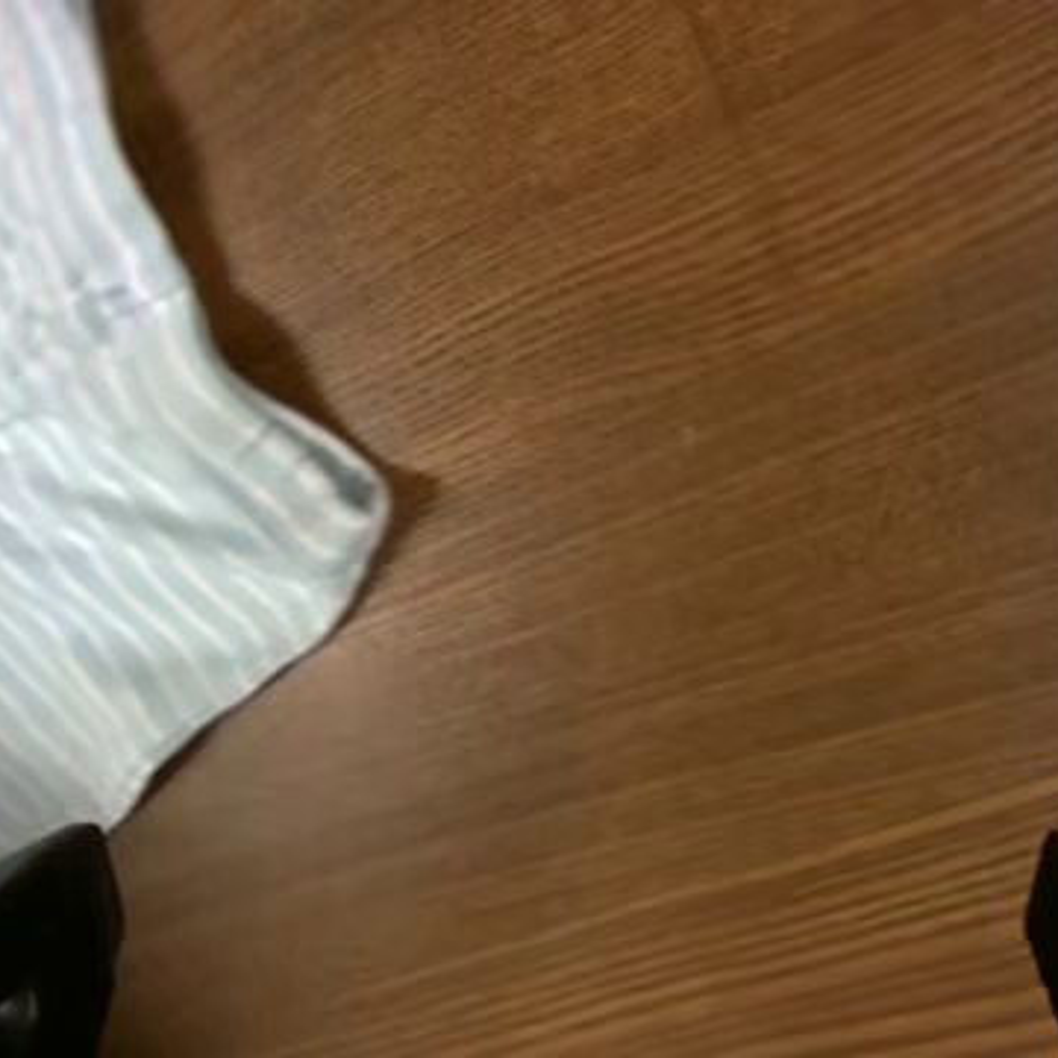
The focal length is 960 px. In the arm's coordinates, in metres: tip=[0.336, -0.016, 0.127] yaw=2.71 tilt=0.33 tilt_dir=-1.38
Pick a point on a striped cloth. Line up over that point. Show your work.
Striped cloth: at (80, 524)
Spot straight below the gripper: (711, 580)
Error right in the picture ~ -0.175 m
Error up in the picture ~ 0.006 m
Picture right, in the arm's axes = (cos(yaw), sin(yaw)) = (cos(2.71), sin(2.71)) = (-0.908, 0.418)
Picture up, in the arm's axes = (-sin(yaw), cos(yaw)) = (-0.418, -0.908)
Move = error right * picture right + error up * picture up = -0.175 * (-0.908, 0.418) + 0.006 * (-0.418, -0.908) = (0.156, -0.079) m
New position = tip + move = (0.336, -0.016) + (0.156, -0.079) = (0.492, -0.095) m
Length of the move = sqrt(0.156**2 + (-0.079)**2) = 0.175 m
Lined up before moving (within 0.02 m)? 0.175 >= 0.02, so no
